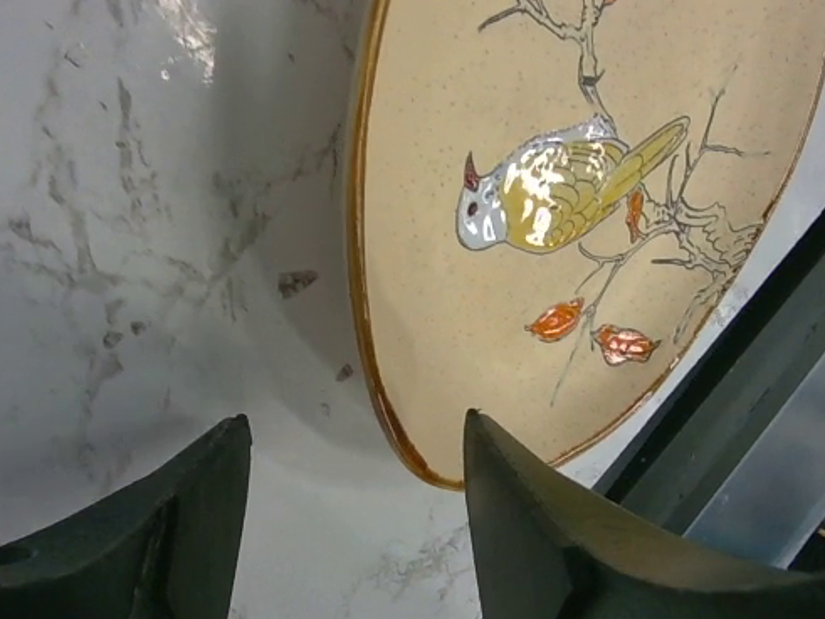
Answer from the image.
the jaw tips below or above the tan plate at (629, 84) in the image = below
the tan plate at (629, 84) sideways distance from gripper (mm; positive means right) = 77
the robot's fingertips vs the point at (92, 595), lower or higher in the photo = higher
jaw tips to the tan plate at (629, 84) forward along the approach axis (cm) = 9.3
